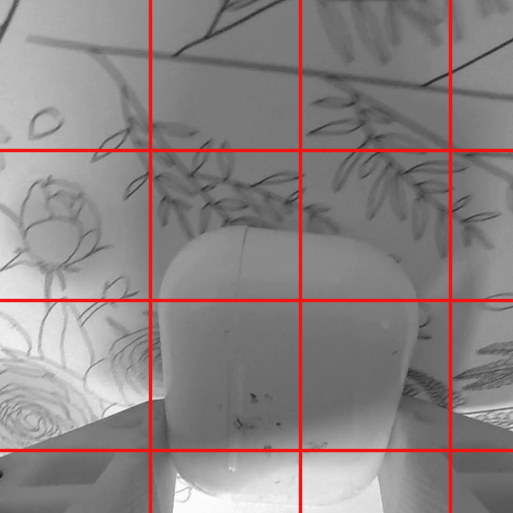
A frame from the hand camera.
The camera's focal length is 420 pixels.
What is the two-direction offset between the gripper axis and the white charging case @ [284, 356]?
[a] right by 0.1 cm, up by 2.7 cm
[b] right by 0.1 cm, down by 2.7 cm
a
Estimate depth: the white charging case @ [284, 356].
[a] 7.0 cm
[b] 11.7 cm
a
